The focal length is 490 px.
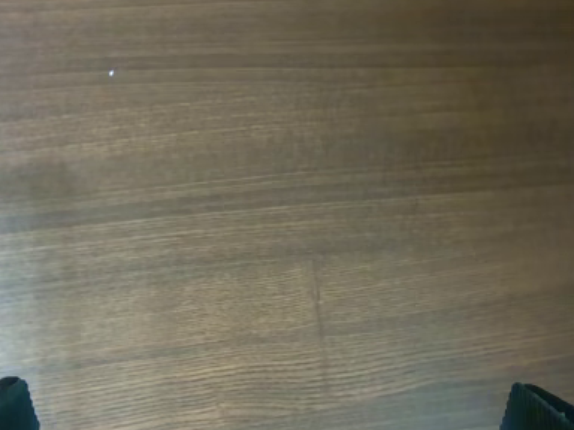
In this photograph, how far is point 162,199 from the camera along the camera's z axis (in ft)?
1.182

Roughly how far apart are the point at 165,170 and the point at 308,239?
4.77 inches

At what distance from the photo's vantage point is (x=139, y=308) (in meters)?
0.331

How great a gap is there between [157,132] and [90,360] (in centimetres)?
17.7

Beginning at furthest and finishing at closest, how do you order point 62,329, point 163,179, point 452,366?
point 163,179, point 452,366, point 62,329

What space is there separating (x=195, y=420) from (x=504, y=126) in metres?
0.342

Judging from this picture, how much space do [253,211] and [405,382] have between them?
164 millimetres

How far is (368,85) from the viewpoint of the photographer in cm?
41.9

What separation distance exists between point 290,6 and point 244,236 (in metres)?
0.221

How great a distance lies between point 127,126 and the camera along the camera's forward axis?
378mm

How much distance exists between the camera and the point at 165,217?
0.356 m

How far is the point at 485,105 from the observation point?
0.427 meters

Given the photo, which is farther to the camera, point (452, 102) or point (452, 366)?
point (452, 102)

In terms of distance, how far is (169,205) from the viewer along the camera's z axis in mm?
360

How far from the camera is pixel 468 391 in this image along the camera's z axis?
339 millimetres

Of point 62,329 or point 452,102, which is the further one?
point 452,102

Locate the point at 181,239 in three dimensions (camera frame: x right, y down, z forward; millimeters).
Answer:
(-77, 18, 352)

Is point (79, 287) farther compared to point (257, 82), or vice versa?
point (257, 82)

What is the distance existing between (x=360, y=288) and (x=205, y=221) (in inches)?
4.90

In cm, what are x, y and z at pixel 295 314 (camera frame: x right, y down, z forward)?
(0.6, 7.1, 34.3)

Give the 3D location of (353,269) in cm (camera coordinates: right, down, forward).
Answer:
(4.9, 4.1, 36.0)

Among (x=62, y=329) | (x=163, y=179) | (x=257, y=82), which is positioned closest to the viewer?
(x=62, y=329)

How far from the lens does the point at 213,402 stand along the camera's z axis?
1.035 ft
